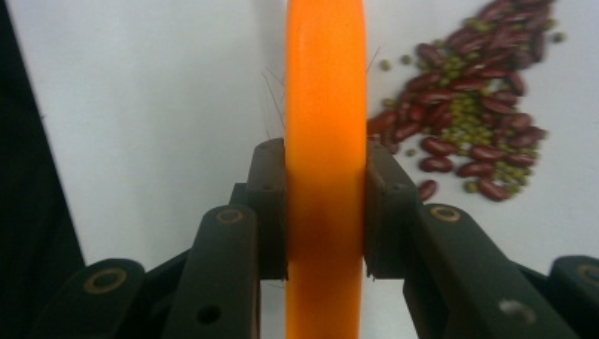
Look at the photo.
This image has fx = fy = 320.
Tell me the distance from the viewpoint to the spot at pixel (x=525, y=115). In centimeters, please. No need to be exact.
16 centimeters
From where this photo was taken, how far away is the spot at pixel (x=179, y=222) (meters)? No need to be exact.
0.17 meters
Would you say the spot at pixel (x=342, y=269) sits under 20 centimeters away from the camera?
Yep
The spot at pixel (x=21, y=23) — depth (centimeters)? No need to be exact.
17 centimeters
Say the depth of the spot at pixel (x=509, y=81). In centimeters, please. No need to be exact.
16 centimeters
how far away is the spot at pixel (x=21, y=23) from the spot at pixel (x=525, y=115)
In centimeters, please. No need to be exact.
27 centimeters
